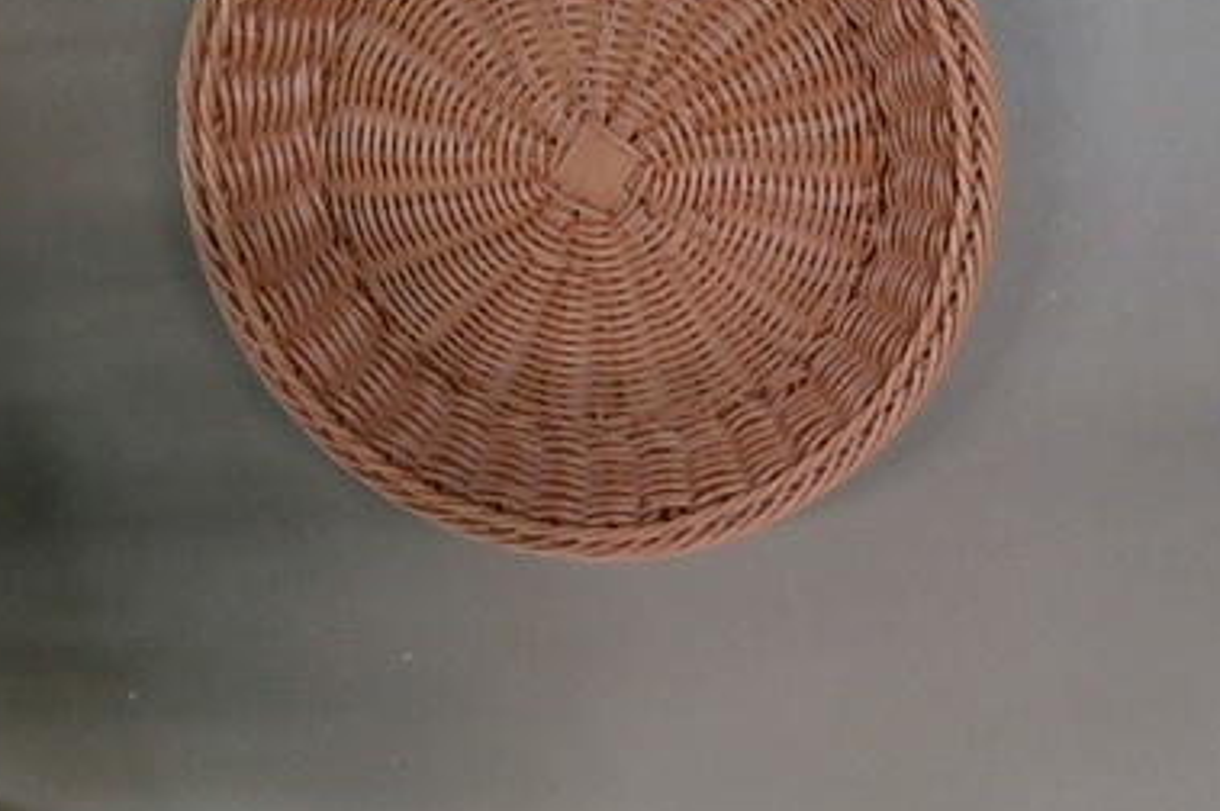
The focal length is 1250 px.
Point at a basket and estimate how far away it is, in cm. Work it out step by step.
Location: (590, 172)
Edge pixels: (181, 139), (996, 139)
Span in the image = 996 − 181 = 815 px
Physical span ≈ 28.8 cm
Depth = focal length × physical span ÷ span in the image = 1250 × 28.8 ÷ 815 = 44.2 cm
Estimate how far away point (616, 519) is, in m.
0.494
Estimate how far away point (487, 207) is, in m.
0.487
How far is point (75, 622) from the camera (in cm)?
57.3
